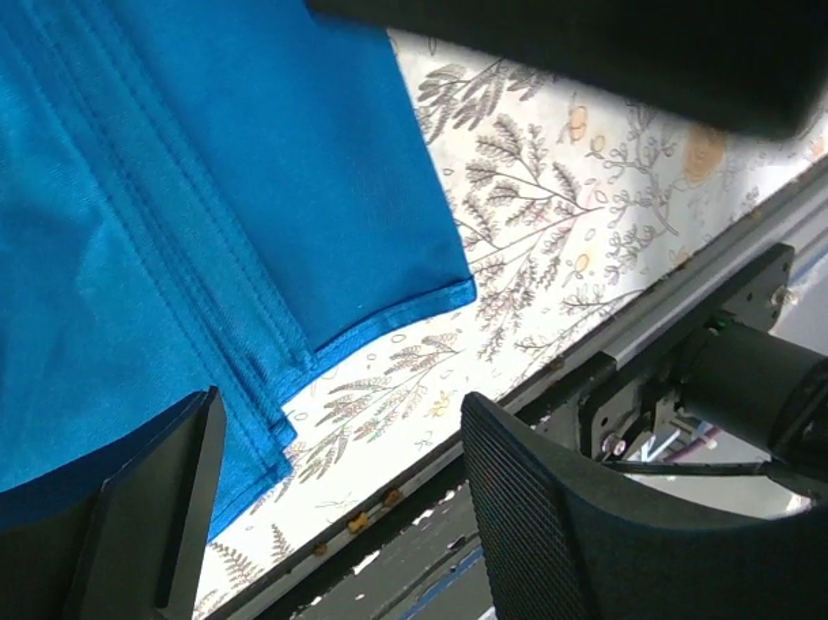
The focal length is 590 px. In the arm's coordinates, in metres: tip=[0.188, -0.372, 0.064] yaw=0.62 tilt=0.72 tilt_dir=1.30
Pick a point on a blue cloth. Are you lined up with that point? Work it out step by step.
Blue cloth: at (109, 208)
Spot straight below the gripper: (258, 332)
Gap right in the image ~ -0.037 m
Gap up in the image ~ 0.045 m
Image right, in the arm's axes = (cos(yaw), sin(yaw)) = (cos(0.62), sin(0.62)) = (0.814, 0.581)
Image up, in the arm's axes = (-sin(yaw), cos(yaw)) = (-0.581, 0.814)
Move = gap right * image right + gap up * image up = -0.037 * (0.814, 0.581) + 0.045 * (-0.581, 0.814) = (-0.056, 0.015) m
Goal = tip + move = (0.188, -0.372) + (-0.056, 0.015) = (0.132, -0.357) m
Distance to move = sqrt((-0.056)**2 + 0.015**2) = 0.058 m
Lined up (within 0.02 m)? 0.058 >= 0.02, so no
